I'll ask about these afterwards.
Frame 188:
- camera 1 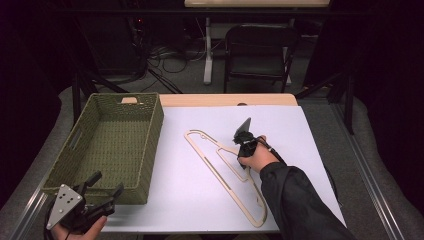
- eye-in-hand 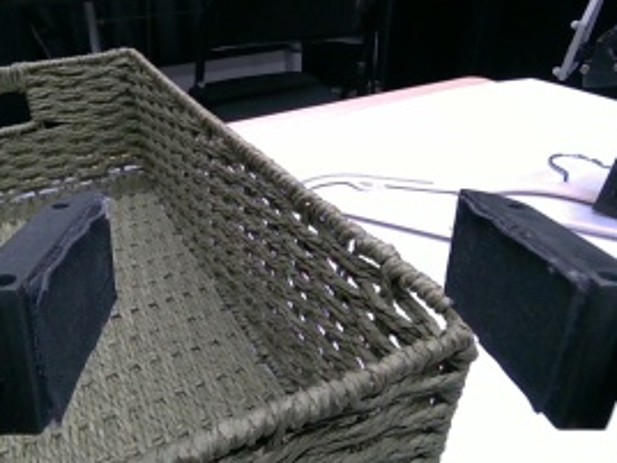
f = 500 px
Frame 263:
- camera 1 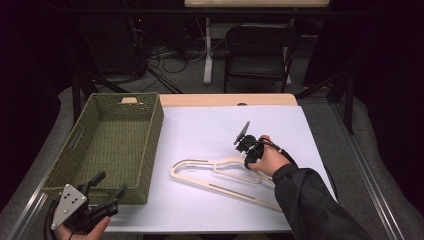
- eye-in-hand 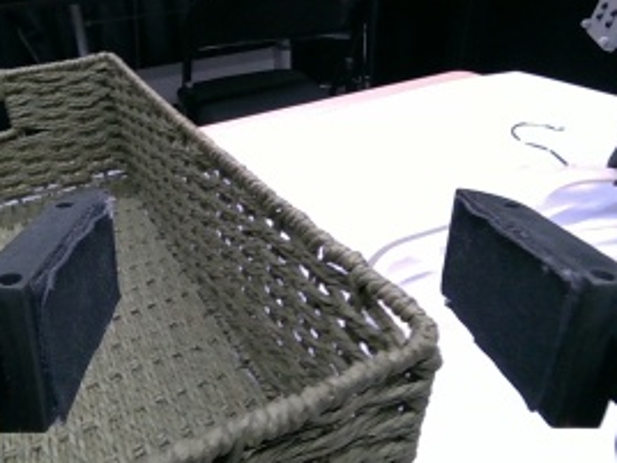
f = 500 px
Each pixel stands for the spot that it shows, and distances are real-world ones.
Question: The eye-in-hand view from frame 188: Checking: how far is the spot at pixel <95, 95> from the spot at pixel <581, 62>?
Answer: 0.380 meters

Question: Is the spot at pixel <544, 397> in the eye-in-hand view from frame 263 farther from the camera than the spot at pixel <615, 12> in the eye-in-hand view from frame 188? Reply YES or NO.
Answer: NO

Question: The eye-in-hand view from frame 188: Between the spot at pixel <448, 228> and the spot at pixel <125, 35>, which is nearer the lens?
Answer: the spot at pixel <448, 228>

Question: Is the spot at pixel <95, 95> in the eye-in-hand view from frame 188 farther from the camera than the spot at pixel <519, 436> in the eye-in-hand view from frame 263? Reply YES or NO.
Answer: YES

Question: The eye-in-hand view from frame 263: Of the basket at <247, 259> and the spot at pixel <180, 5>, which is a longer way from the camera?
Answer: the spot at pixel <180, 5>

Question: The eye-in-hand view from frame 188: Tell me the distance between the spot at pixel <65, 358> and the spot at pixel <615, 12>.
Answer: 1.272 meters

